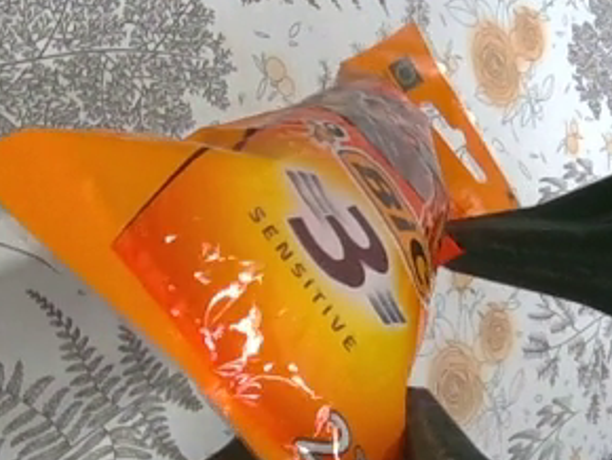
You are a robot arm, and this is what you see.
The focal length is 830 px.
Distance of the spot at (444, 26) from the lens? (in cm) Return JSON. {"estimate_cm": 41.2}
The spot at (62, 454) is how far from the camera? (in cm) Return JSON. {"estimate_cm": 25.3}
So which is further, the spot at (269, 3) or the spot at (81, 106)? Return JSON. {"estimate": "spot at (269, 3)"}
Ranking the spot at (7, 34) and the spot at (201, 106) by distance from the camera, which comes out farther? Return JSON. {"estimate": "spot at (201, 106)"}
